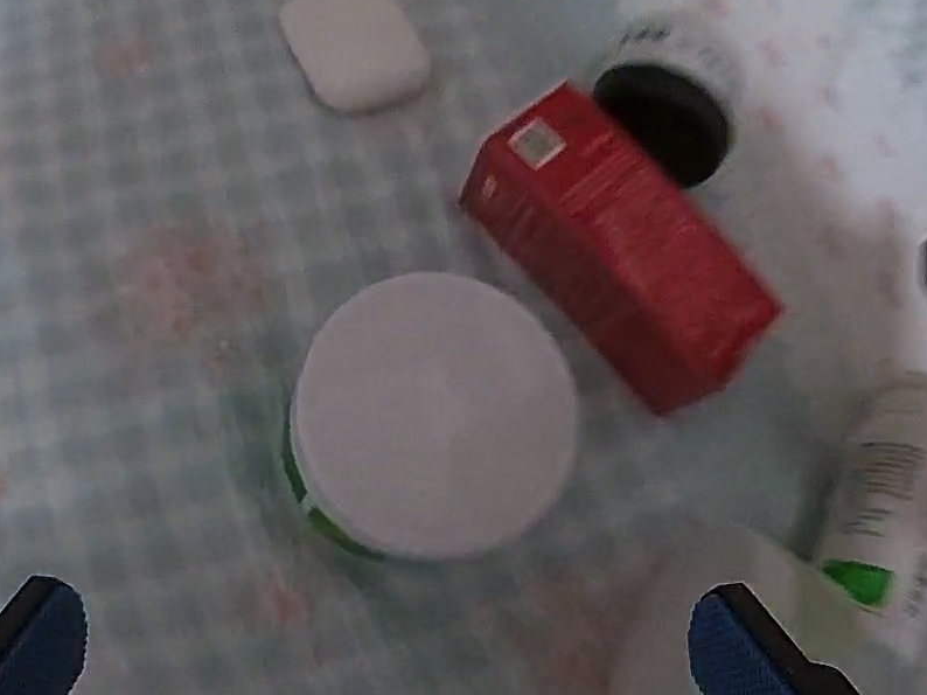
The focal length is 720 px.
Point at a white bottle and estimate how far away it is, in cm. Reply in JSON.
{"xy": [890, 504], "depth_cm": 19.7}
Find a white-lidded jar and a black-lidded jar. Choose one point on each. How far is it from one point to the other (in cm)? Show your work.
White-lidded jar: at (433, 433), depth ≈ 17.2 cm
Black-lidded jar: at (663, 116), depth ≈ 22.3 cm
Difference across the image ≈ 13.5 cm
Depth difference = 22.3 - 17.2 = 5.1 cm
Distance = √(difference across the image² + depth difference²) = √(13.5² + 5.1²) = 14.4 cm
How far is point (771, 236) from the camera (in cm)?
26.7
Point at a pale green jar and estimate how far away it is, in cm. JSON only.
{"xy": [664, 657], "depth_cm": 19.6}
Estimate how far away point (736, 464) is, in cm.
23.6
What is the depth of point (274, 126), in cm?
25.0
